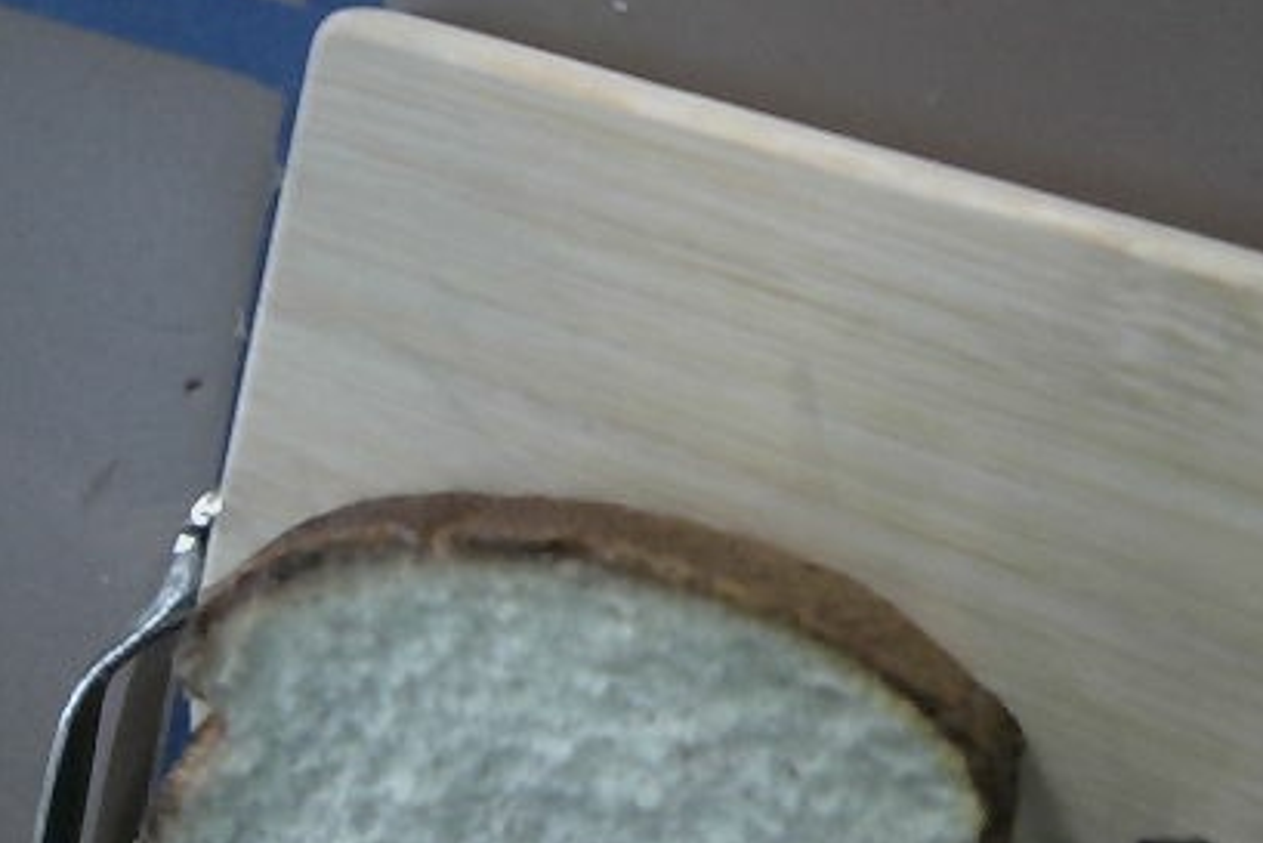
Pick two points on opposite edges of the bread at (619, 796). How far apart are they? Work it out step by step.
Real span ≈ 9.6 cm
Edges: (155, 796), (1020, 796)
Span in the image = 1020 - 155 = 865 px
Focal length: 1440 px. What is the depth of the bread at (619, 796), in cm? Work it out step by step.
Distance = focal length · real span / span in the image = 1440 · 9.6 / 865 = 16.0 cm
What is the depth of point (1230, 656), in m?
0.141
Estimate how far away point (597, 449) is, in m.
0.158
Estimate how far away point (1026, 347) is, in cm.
14.1
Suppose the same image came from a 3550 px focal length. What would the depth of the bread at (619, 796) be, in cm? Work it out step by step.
Distance = focal length · real span / span in the image = 3550 · 9.6 / 865 = 39.4 cm
